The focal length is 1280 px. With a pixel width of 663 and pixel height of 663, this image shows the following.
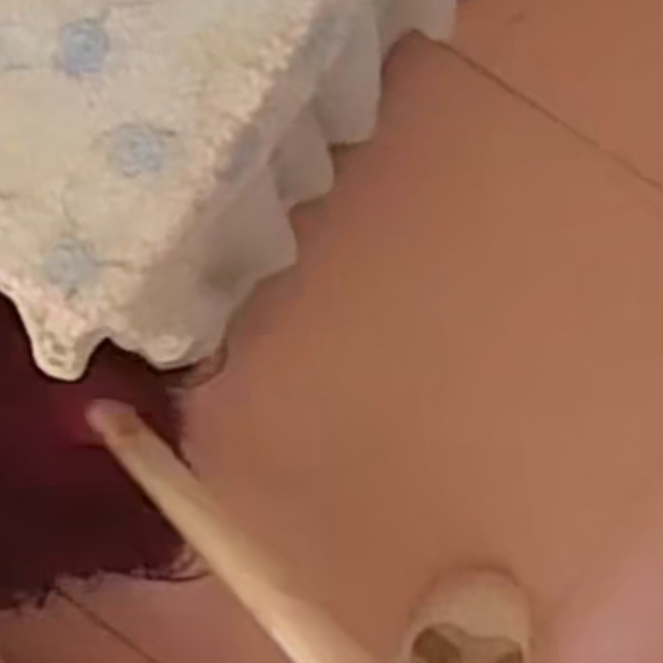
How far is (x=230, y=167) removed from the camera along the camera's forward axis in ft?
2.450

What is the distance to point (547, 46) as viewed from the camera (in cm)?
116.8

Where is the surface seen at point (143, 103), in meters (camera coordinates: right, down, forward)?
(-0.109, -0.132, 0.736)

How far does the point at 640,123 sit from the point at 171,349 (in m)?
0.605

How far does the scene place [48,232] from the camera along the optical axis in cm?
74.1

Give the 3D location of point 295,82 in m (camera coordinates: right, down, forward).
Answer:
(-0.022, -0.147, 0.761)

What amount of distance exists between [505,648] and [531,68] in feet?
1.663

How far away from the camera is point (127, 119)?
0.734 meters

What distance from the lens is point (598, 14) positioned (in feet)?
3.831

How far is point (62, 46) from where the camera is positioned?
74.0 centimetres

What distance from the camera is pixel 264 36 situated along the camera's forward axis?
0.732m

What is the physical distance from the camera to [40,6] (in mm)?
740

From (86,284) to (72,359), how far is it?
53mm

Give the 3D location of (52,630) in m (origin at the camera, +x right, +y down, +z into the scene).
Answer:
(-0.258, 0.277, 1.166)

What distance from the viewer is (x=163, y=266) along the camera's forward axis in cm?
74.7
